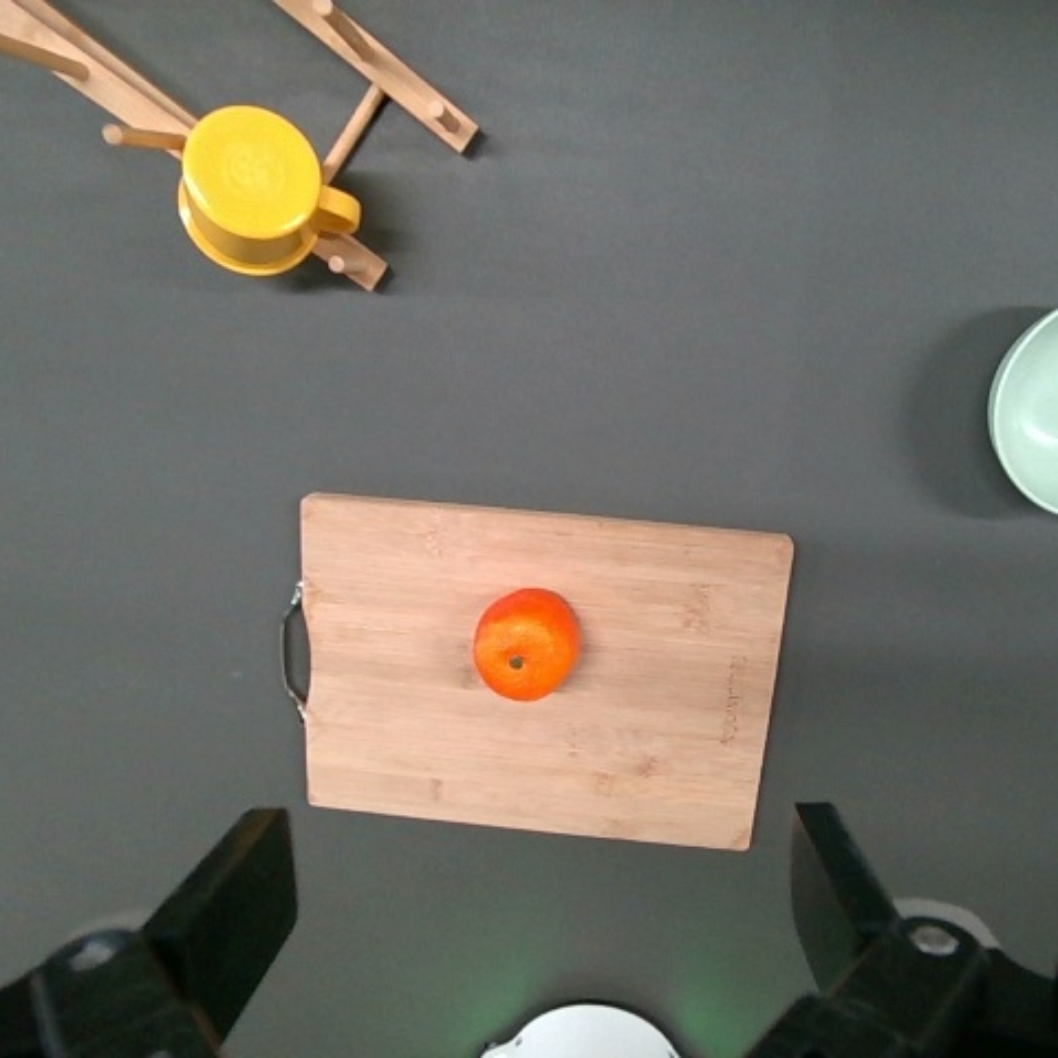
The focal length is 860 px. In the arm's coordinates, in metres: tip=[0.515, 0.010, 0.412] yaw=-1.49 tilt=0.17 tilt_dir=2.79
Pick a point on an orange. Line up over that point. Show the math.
Orange: at (527, 633)
Where the gripper would land: (628, 481)
Offset right in the picture ≈ -0.060 m
Offset up in the picture ≈ -0.081 m
Picture right, in the arm's axes = (cos(yaw), sin(yaw)) = (cos(-1.49), sin(-1.49)) = (0.081, -0.997)
Picture up, in the arm's axes = (-sin(yaw), cos(yaw)) = (0.997, 0.081)
Move = offset right × picture right + offset up × picture up = -0.060 × (0.081, -0.997) + (-0.081) × (0.997, 0.081) = (-0.086, 0.053) m
Target = tip + move = (0.515, 0.010) + (-0.086, 0.053) = (0.429, 0.063) m
Length of the move = √((-0.086)² + 0.053²) = 0.101 m
Lined up before moving (within 0.02 m)? 0.101 ≥ 0.02, so no
